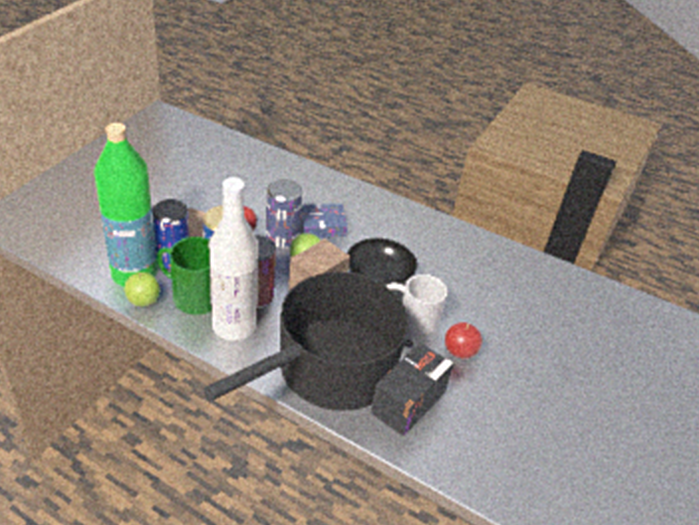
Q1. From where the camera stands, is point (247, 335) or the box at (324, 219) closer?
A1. Point (247, 335)

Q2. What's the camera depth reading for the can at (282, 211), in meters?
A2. Around 1.39 metres

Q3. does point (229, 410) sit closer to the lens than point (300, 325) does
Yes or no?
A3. No

